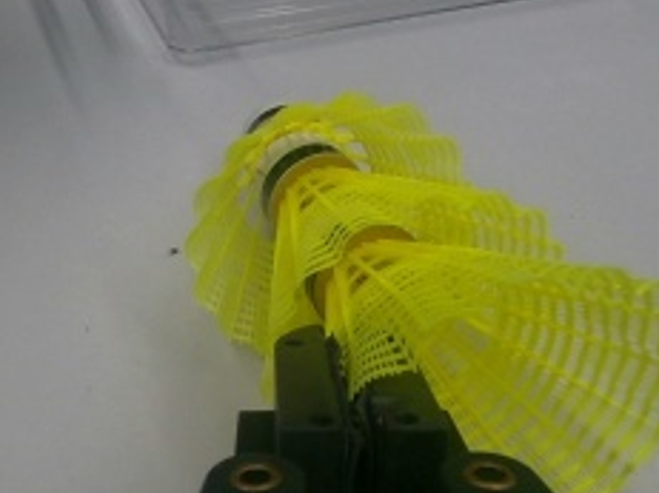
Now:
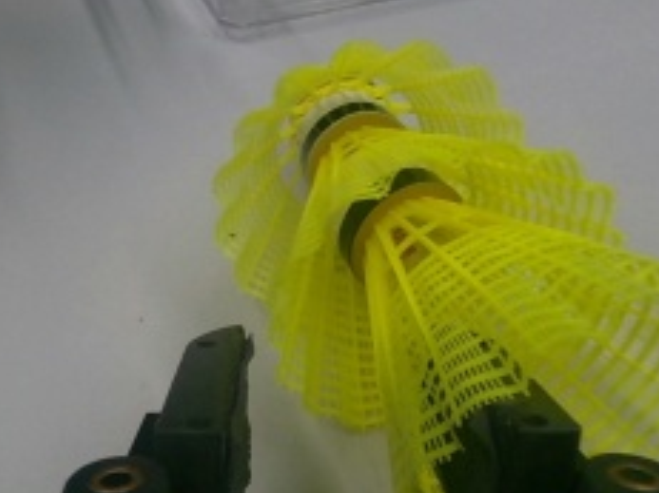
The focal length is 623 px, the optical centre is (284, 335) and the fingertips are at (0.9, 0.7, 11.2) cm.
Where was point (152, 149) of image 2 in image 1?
[102, 168]
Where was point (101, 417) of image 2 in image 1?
[52, 421]
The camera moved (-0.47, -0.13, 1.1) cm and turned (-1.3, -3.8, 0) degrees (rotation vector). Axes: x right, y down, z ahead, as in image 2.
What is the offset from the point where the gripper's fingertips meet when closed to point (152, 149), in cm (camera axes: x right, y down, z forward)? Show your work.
In image 1: (102, 168)
Lens distortion: small
Corrected for the turn = (102, 168) rotated by (1.3, 3.8, 0) degrees = (145, 156)
Disparity in x = 145 − 152 = -7 px, too small to triangulate
Depth ≈ 19.1 cm
Right of the camera = (x − centre x) × depth ÷ focal length = (152 − 284) × 19.1 ÷ 623 = -4.0 cm
Down from the camera = (y − centre y) × depth ÷ focal length = (149 − 335) × 19.1 ÷ 623 = -5.7 cm
From the fingertips = (right, down, depth) − fingertips = (-4.0, -5.7, 19.1) − (0.9, 0.7, 11.2) = (-4.9, -6.4, 7.9) cm
Would closing now pinch that exact spot? no
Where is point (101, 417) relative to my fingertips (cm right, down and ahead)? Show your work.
In image 1: (52, 421)
Lens distortion: small
Corrected for the turn = (52, 421) rotated by (1.3, 3.8, 0) degrees = (99, 405)
Disparity in y = 405 − 417 = -12 px
Pixels from centre = 405 − 335 = 70 px
Depth = (focal length × move down − pixels from centre × move ahead) ÷ disparity = (623 × (-0.13) − 70 × 1.1) ÷ (-12) = (-80.99 − 77) ÷ (-12) = -157.99 ÷ (-12) = 13.2 cm
Right of the camera = (x − centre x) × depth ÷ focal length = (101 − 284) × 13.2 ÷ 623 = -3.9 cm
Down from the camera = (y − centre y) × depth ÷ focal length = (417 − 335) × 13.2 ÷ 623 = 1.7 cm
From the fingertips = (right, down, depth) − fingertips = (-3.9, 1.7, 13.2) − (0.9, 0.7, 11.2) = (-4.8, 1.0, 2.0) cm
Would closing now pinch that exact spot? no
